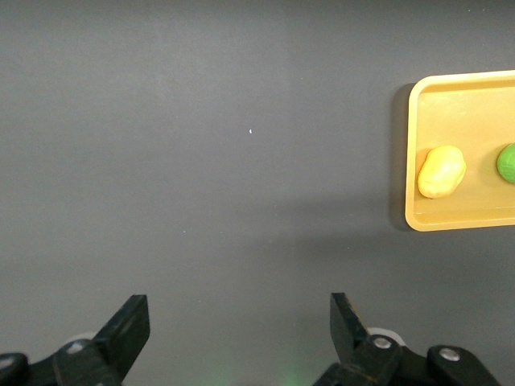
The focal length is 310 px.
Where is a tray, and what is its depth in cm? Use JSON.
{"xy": [463, 110], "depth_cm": 53.1}
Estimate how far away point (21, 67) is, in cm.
50.5
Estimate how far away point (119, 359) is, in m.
0.12
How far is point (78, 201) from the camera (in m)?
0.56
